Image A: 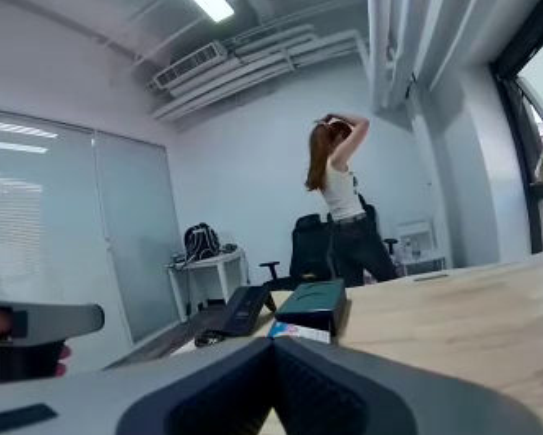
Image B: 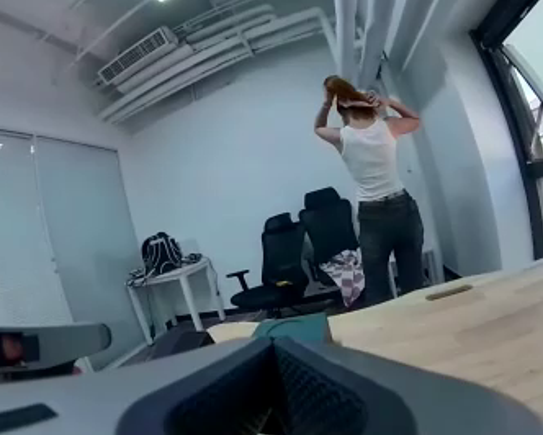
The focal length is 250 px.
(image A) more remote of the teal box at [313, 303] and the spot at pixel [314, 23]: spot at pixel [314, 23]
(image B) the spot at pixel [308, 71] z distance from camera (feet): 8
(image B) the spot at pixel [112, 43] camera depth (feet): 7
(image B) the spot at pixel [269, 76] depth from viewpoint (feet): 8
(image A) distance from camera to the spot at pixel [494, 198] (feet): 4
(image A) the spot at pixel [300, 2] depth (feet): 7
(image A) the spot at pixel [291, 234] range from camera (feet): 9
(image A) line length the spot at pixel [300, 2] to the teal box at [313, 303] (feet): 10
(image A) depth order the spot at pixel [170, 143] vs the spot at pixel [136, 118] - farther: spot at pixel [170, 143]
